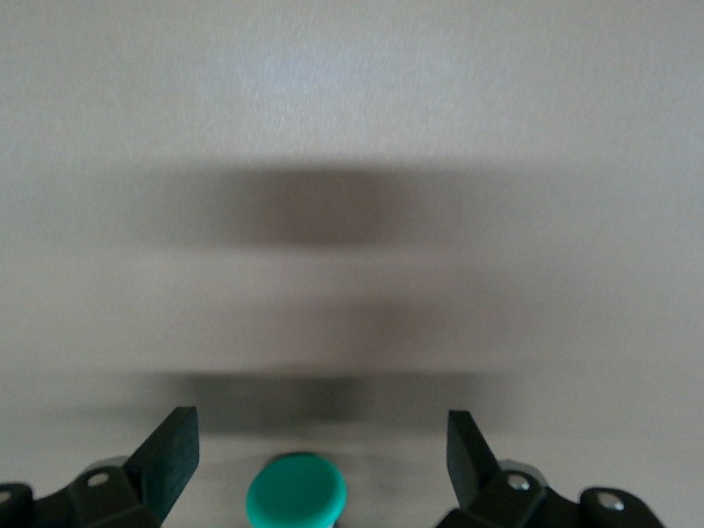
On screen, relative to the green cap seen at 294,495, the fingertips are higher.
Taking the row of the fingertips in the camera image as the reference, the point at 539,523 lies below it.
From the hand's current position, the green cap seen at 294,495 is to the left.
